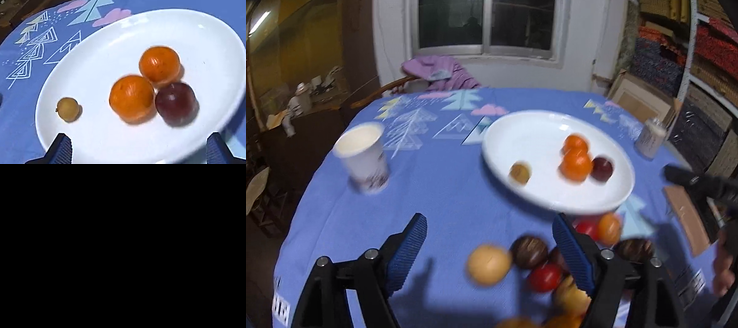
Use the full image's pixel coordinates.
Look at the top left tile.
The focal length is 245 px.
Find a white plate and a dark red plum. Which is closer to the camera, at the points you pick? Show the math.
White plate: at (202, 38), depth ≈ 30.8 cm
Dark red plum: at (176, 103), depth ≈ 21.8 cm
Comparison: 21.8 < 30.8
Closer: dark red plum
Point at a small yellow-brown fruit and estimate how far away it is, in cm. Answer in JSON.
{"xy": [68, 109], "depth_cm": 27.9}
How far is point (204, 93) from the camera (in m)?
0.255
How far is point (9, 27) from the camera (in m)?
1.035
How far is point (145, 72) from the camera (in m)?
0.267
